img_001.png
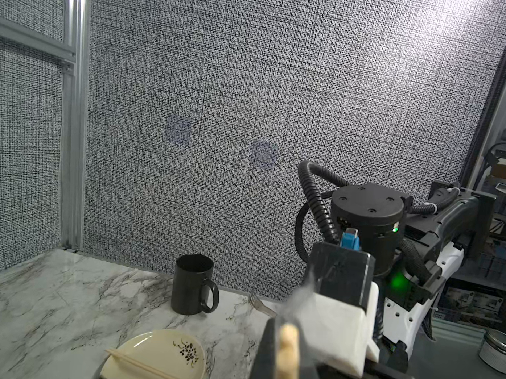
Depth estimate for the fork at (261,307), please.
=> 22.0 inches.
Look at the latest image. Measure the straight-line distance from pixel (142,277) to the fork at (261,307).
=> 11.1 inches.
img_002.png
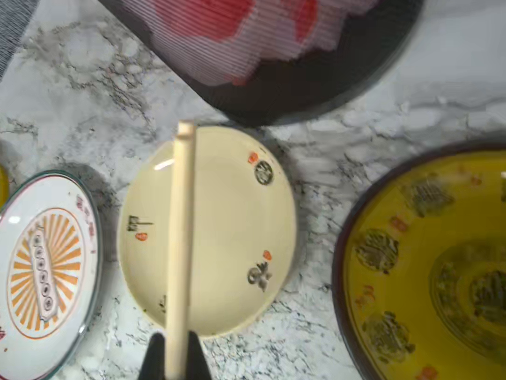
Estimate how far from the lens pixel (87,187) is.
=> 11.5 inches.
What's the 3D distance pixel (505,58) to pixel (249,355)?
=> 9.3 inches.
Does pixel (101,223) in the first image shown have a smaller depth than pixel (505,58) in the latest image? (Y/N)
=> N.
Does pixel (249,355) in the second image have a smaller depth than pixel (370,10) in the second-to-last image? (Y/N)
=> Y.
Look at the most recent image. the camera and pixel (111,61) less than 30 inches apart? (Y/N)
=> Y.
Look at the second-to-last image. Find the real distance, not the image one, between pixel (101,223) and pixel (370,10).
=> 34.1 inches.
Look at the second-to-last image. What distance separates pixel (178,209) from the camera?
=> 27.4 inches.
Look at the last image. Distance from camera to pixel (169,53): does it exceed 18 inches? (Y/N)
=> N.
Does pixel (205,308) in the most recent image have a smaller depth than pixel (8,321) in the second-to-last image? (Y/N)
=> Y.
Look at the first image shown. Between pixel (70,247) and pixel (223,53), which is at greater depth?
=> Pixel (70,247).
